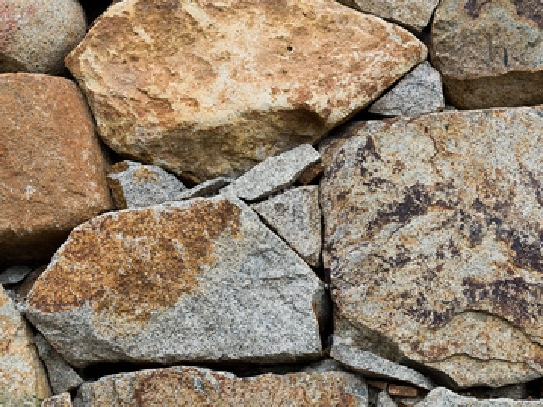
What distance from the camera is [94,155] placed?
7.70 ft

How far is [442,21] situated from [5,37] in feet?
3.25

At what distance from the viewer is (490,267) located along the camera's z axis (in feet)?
7.02

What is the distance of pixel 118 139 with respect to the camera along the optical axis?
7.72 feet

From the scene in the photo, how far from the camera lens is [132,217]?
7.45 ft

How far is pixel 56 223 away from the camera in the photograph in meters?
2.31

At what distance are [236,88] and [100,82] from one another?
31 centimetres

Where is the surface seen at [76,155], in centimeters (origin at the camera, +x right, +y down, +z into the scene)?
(-43, -11, 233)

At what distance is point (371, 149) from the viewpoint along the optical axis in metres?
2.24

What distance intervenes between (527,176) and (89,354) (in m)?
1.03

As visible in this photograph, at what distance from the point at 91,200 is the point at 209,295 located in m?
0.34

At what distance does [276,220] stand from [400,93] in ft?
1.32

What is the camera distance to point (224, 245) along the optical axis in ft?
7.31

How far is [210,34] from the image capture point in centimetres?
231

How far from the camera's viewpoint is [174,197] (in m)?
2.33

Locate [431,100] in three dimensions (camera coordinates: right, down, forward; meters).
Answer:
(0.36, -0.23, 2.28)

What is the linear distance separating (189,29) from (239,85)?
0.18 metres

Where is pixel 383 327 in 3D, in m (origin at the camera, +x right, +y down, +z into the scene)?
(0.24, 0.26, 2.15)
